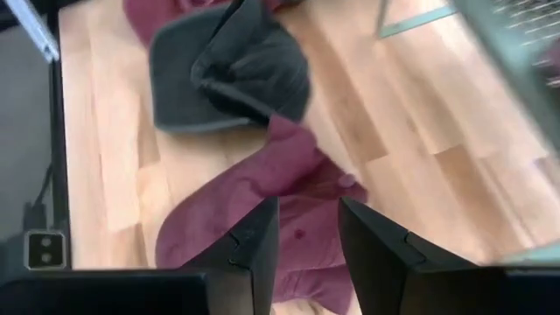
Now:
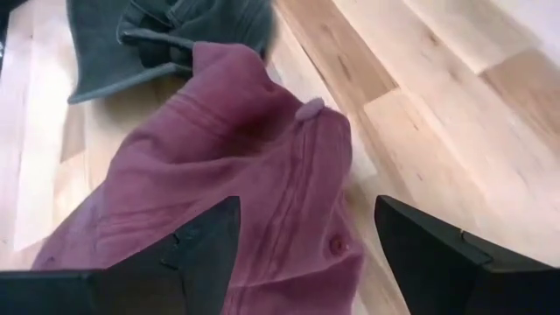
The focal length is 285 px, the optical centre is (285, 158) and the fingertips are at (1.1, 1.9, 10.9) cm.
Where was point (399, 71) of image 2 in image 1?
[390, 143]
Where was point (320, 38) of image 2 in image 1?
[340, 108]
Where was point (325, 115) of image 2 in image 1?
[358, 188]
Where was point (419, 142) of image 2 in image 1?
[396, 193]
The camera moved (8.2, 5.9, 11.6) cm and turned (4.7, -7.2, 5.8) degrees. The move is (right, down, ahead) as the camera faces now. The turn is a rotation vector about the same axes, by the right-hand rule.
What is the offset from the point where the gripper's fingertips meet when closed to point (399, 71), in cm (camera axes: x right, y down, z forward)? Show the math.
Same point in image 1: (390, 143)
Lens distortion: small
Without the rotation = (390, 143) rotated by (-4.7, 7.2, -5.8) degrees = (431, 153)
Disparity in y = 153 − 71 = 82 px
Pixels from centre = 153 − 158 = -5 px
Depth = (focal length × move down − pixels from centre × move ahead) / disparity = (285 × 5.9 − (-5) × 11.6) / 82 = (1681.5 − (-58)) / 82 = 1739.5 / 82 = 21.2 cm
Right of the camera = (x − centre x) × depth / focal length = (399 − 285) × 21.2 / 285 = 8.5 cm
Down from the camera = (y − centre y) × depth / focal length = (71 − 158) × 21.2 / 285 = -6.5 cm
From the fingertips = (right, down, depth) − fingertips = (8.5, -6.5, 21.2) − (1.1, 1.9, 10.9) = (7.4, -8.4, 10.3) cm
Between the fingers? no
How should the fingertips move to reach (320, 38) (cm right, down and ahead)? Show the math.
Same point in image 1: (340, 108)
Lens distortion: small
Without the rotation = (340, 108) rotated by (-4.7, 7.2, -5.8) degrees = (373, 123)
Disparity in y = 123 − 38 = 85 px
Pixels from centre = 123 − 158 = -35 px
Depth = (focal length × move down − pixels from centre × move ahead) / disparity = (285 × 5.9 − (-35) × 11.6) / 85 = (1681.5 − (-406)) / 85 = 2087.5 / 85 = 24.6 cm
Right of the camera = (x − centre x) × depth / focal length = (320 − 285) × 24.6 / 285 = 3.0 cm
Down from the camera = (y − centre y) × depth / focal length = (38 − 158) × 24.6 / 285 = -10.4 cm
From the fingertips = (right, down, depth) − fingertips = (3.0, -10.4, 24.6) − (1.1, 1.9, 10.9) = (1.9, -12.3, 13.7) cm
Between the fingers? no
